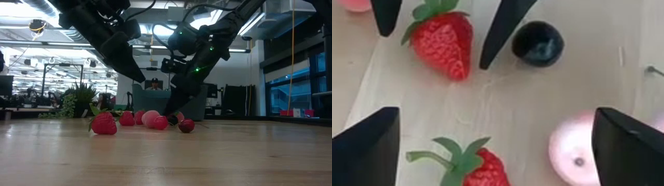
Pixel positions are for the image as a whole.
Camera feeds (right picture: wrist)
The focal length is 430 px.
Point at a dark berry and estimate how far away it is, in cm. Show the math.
Location: (536, 43)
Edge pixels: (528, 64), (548, 24)
Apparent size = sqrt((548 - 528)**2 + (64 - 24)**2) = 45 px
True size ~ 2.3 cm
Depth = focal length * true size / apparent size = 430 * 2.3 / 45 = 22.0 cm
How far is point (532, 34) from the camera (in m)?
0.214
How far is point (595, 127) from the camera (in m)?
0.101
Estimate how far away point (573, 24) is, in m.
0.236
